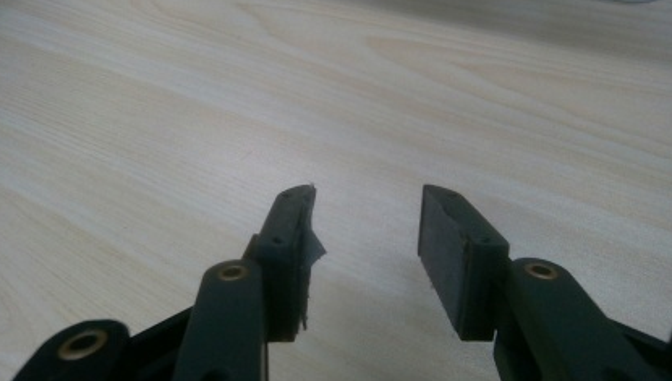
Between pixel (629, 295) and pixel (94, 200), the greater distance from the camera belongs to pixel (94, 200).
The camera sees pixel (355, 158) at a depth of 158 millimetres.
In camera coordinates, pixel (386, 362) has a depth of 123 millimetres.
